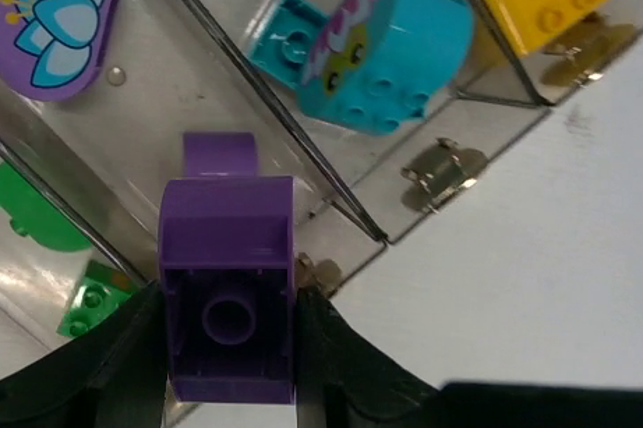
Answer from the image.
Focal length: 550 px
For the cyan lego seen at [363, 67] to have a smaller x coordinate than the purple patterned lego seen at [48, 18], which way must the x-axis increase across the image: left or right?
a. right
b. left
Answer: b
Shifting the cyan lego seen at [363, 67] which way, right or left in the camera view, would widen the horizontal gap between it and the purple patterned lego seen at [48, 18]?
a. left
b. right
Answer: b
